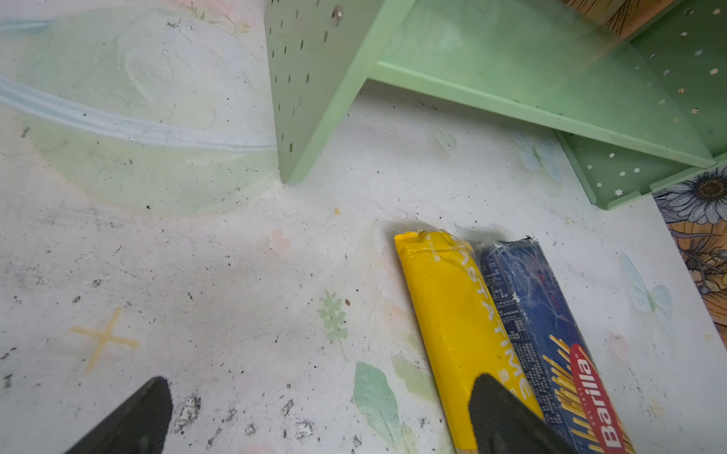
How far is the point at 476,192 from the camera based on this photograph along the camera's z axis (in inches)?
15.04

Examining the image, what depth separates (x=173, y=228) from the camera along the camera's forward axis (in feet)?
0.63

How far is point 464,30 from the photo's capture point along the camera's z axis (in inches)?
8.83

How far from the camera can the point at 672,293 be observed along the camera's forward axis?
0.53 meters

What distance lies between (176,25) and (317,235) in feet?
0.71

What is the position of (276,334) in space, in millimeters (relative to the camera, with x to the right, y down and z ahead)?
(-59, 67, 202)

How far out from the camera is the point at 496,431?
0.09 metres

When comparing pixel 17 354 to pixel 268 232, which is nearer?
pixel 17 354

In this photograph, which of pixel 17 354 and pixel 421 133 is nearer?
pixel 17 354

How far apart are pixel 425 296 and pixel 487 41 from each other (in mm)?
182

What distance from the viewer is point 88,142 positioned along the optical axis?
0.18 m

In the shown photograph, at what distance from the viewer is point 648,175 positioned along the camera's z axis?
472 millimetres

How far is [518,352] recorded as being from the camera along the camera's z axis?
0.938 feet

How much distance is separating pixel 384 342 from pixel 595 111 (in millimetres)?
253

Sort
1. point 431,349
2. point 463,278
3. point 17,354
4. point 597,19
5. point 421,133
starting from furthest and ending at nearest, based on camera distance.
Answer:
1. point 597,19
2. point 421,133
3. point 463,278
4. point 431,349
5. point 17,354

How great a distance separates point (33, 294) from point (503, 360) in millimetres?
305

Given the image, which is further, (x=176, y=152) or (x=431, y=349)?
(x=431, y=349)

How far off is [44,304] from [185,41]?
222 mm

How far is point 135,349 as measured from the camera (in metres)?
0.16

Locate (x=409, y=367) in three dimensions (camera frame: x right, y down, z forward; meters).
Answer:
(0.034, 0.101, 0.246)

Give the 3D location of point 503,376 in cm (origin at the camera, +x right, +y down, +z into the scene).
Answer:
(10.1, 10.3, 24.5)

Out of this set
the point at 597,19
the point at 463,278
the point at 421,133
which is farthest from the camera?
the point at 597,19

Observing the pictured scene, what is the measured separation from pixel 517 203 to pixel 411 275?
23.0 cm
